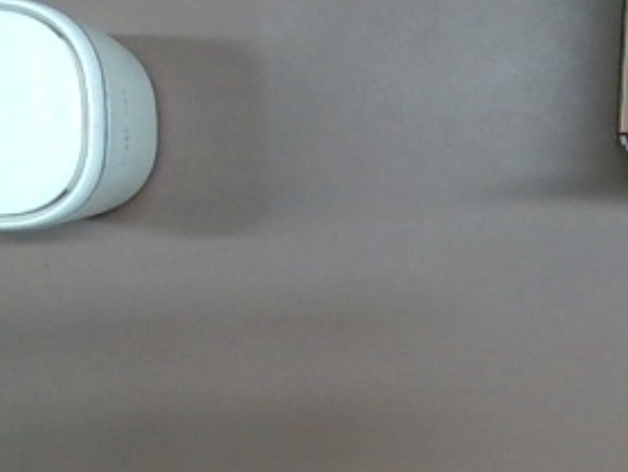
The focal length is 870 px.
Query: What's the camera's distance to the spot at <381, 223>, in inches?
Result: 24.6
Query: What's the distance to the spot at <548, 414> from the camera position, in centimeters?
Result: 62.4
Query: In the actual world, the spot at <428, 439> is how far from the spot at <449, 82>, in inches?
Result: 10.3
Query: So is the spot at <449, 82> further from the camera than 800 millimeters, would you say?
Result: nope
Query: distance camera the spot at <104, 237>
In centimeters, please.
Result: 65.4
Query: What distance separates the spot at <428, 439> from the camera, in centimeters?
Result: 63.7
